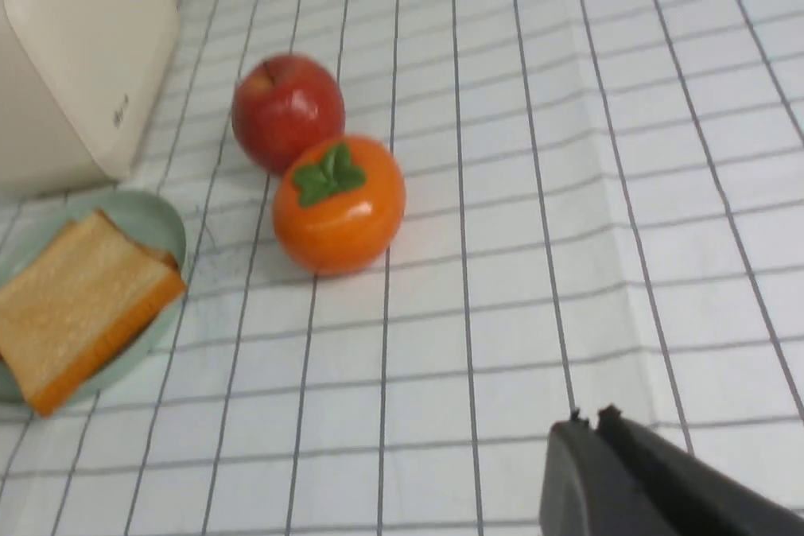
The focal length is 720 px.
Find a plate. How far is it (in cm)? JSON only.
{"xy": [145, 215], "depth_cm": 55.4}
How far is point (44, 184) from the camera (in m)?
0.597
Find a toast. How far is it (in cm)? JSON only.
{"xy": [70, 311], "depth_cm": 47.4}
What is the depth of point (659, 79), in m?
0.465
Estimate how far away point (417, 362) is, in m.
0.398
